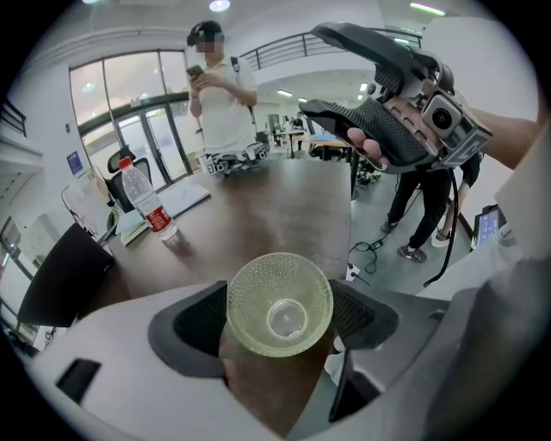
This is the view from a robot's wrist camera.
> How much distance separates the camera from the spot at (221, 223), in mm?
311 mm.
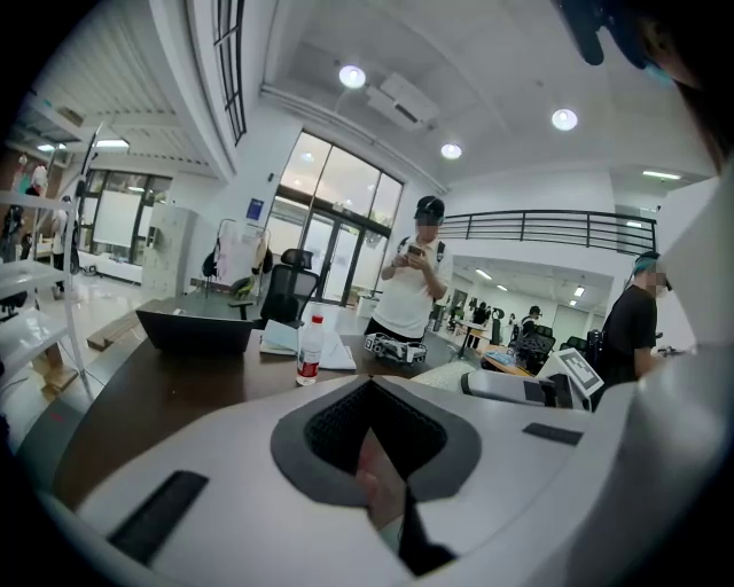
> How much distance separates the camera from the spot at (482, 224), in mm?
4022 mm.
